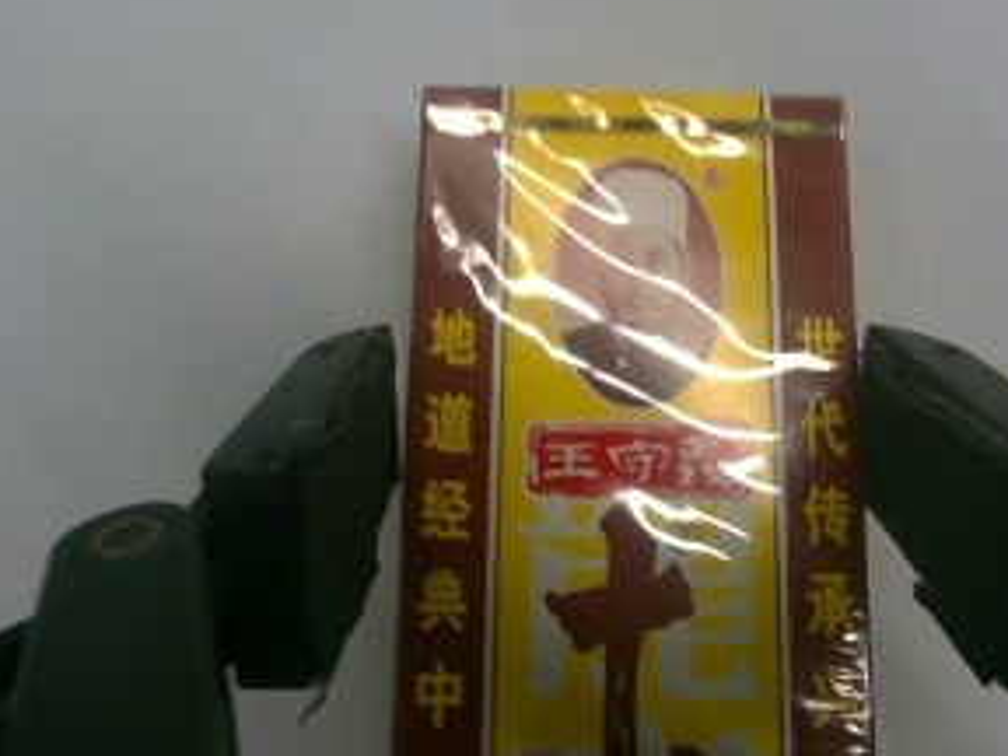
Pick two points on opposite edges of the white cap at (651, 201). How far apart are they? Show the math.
Actual size ≈ 1.1 cm
Edges: (598, 184), (688, 213)
Size in pixels = √((688 - 598)² + (213 - 184)²) = 95 px
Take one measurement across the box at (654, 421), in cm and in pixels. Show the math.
Actual size ≈ 5.1 cm
Edges: (407, 421), (855, 421)
Size in pixels = 855 - 407 = 448 px
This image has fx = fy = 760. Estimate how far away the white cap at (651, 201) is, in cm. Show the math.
Distance from the camera = focal length × actual size / size in pixels = 760 × 1.1 / 95 = 8.8 cm
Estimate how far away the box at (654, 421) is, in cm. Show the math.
Distance from the camera = focal length × actual size / size in pixels = 760 × 5.1 / 448 = 8.7 cm
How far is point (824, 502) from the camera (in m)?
0.086
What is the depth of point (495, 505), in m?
0.085
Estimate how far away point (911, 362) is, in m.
0.083
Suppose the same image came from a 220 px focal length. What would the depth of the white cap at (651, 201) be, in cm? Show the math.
Distance from the camera = focal length × actual size / size in pixels = 220 × 1.1 / 95 = 2.5 cm
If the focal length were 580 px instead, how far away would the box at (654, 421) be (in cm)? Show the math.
Distance from the camera = focal length × actual size / size in pixels = 580 × 5.1 / 448 = 6.6 cm
